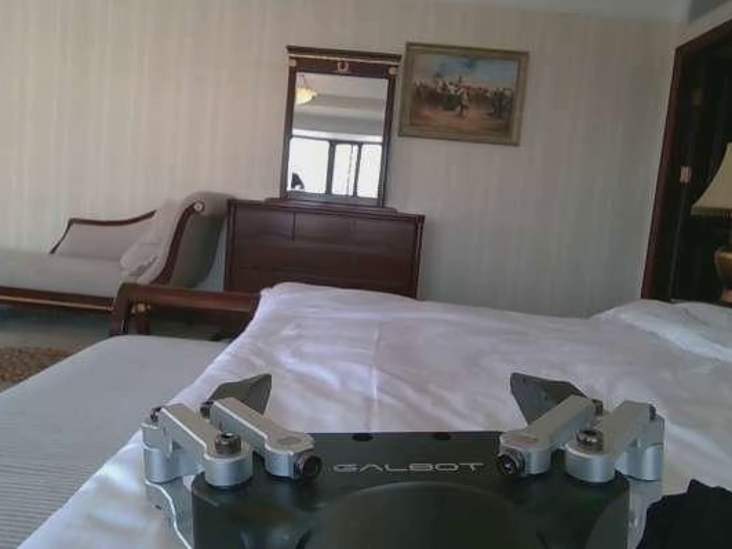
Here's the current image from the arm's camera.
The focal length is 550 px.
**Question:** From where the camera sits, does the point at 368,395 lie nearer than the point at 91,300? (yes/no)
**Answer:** Yes.

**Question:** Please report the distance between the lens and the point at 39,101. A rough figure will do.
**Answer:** Approximately 3.6 m.

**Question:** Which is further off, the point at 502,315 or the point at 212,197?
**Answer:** The point at 212,197.

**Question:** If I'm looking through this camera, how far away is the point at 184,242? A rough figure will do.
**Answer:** Approximately 3.0 m.

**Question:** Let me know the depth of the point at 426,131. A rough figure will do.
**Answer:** Approximately 3.6 m.

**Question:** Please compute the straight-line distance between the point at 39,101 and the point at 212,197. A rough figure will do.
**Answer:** Approximately 1.6 m.

